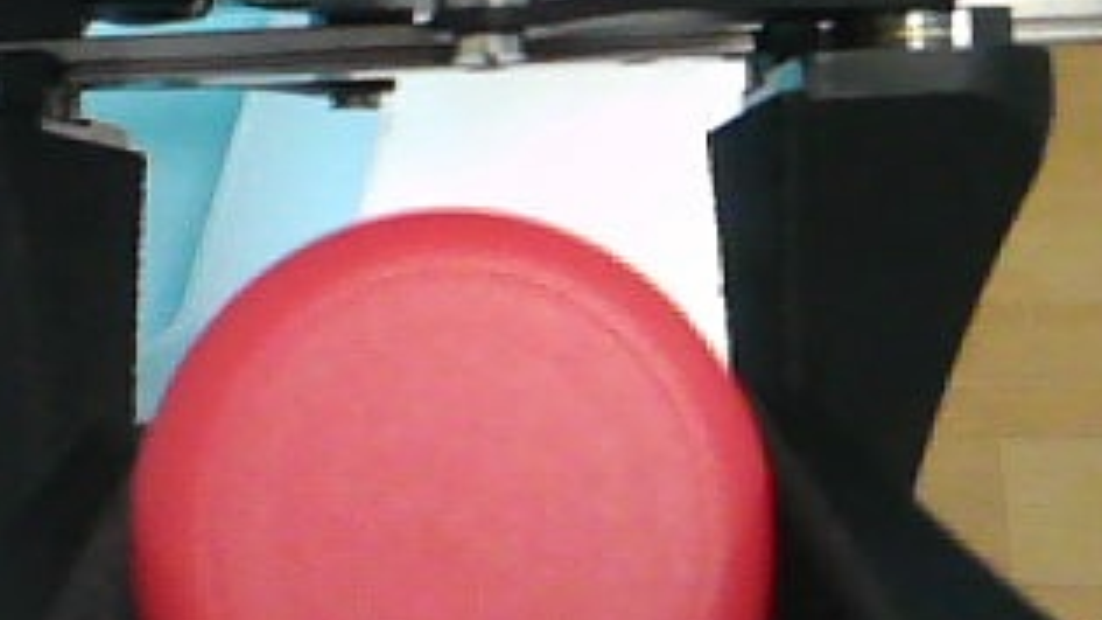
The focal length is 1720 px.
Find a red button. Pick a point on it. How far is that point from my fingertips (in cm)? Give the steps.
Where the fingertips would meet: at (485, 556), depth ≈ 11.6 cm
Red button: at (456, 478), depth ≈ 10.1 cm
Forward = object depth − fingertip depth = 10.1 − 11.6 = -1.5 cm
Right of the fingertips ≈ -0.2 cm
Down from the fingertips ≈ -0.9 cm
Straight-line distance = √(forward² + right² + down²) = √((-1.5)² + (-0.2)² + (-0.9)²) = 1.8 cm
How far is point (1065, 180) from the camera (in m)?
1.525
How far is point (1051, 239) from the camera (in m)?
1.482
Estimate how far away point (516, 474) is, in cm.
10.1
